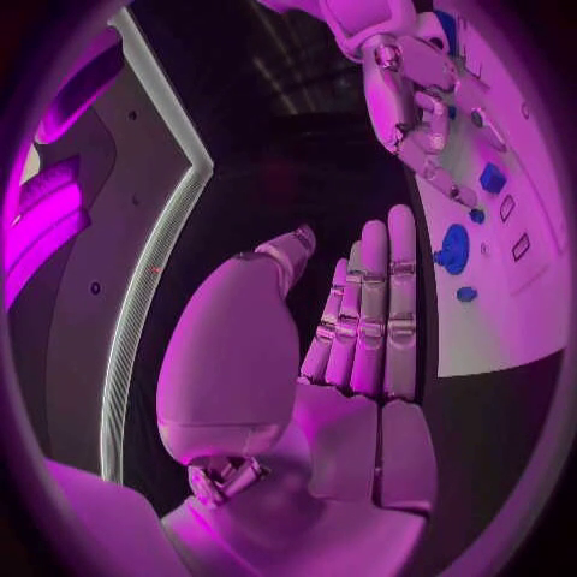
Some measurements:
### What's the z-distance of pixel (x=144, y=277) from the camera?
102.6cm.

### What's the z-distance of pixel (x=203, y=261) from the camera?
102.7cm.

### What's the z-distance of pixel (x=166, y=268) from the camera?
118.0cm.

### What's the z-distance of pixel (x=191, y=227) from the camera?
127.3cm.

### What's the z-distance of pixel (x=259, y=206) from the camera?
102.8cm.

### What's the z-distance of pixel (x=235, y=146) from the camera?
144.1cm.

